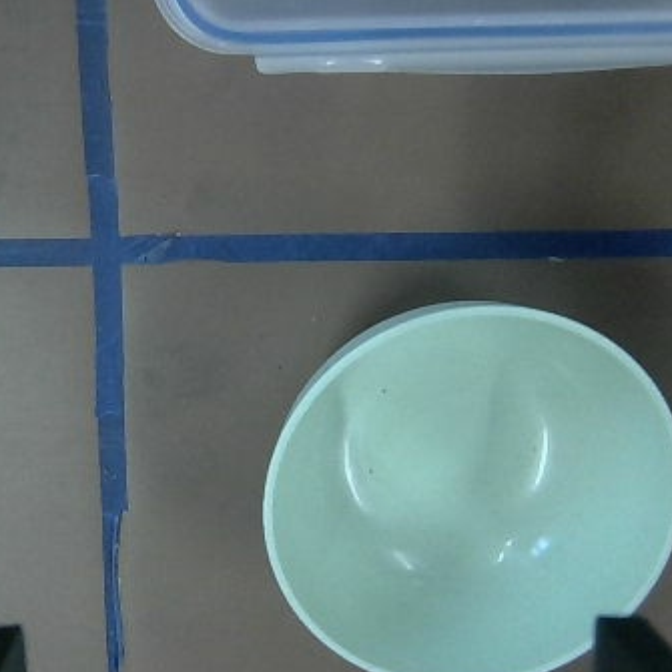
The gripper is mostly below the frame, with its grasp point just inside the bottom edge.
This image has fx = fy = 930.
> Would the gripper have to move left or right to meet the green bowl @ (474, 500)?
Hmm, right.
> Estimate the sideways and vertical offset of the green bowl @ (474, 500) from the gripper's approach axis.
You'd move 7.8 centimeters right and 3.7 centimeters down.
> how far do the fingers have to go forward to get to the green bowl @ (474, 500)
I'd say 18.9 centimeters.
